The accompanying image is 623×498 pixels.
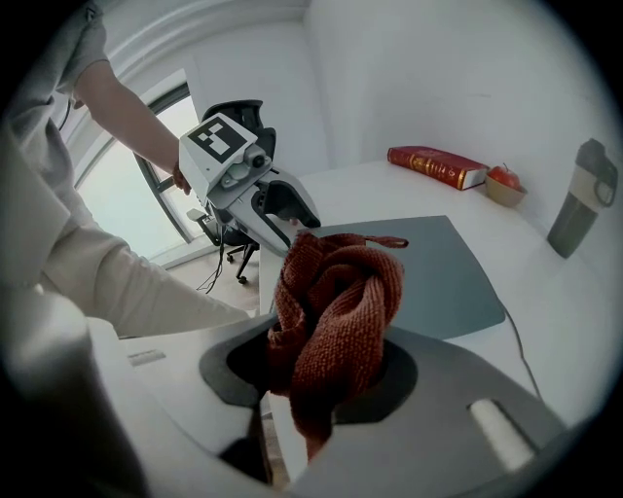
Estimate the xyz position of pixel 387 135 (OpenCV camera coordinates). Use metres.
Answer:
(0.374, -0.532, 0.570)

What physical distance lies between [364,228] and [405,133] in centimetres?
63.0

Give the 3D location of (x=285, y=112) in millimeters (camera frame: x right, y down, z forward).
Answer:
(-214, -1120, 983)

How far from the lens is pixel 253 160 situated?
162 millimetres

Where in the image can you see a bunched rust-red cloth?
(335,302)

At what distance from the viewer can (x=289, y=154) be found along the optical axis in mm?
1228

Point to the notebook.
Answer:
(437, 272)

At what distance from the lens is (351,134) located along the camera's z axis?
2.717ft

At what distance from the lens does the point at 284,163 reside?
127.8 cm

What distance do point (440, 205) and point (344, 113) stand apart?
3.270 feet

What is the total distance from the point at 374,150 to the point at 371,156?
0.049 metres

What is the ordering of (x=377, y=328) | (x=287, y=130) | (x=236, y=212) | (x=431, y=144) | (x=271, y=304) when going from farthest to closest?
(x=287, y=130)
(x=431, y=144)
(x=236, y=212)
(x=271, y=304)
(x=377, y=328)

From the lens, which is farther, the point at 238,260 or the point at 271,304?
the point at 238,260

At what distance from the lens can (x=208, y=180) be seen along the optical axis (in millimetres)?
125

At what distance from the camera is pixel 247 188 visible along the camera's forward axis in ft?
0.567

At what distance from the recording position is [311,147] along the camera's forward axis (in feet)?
4.015

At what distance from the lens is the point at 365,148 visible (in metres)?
0.776

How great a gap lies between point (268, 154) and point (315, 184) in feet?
2.025

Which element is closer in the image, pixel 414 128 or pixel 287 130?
pixel 414 128
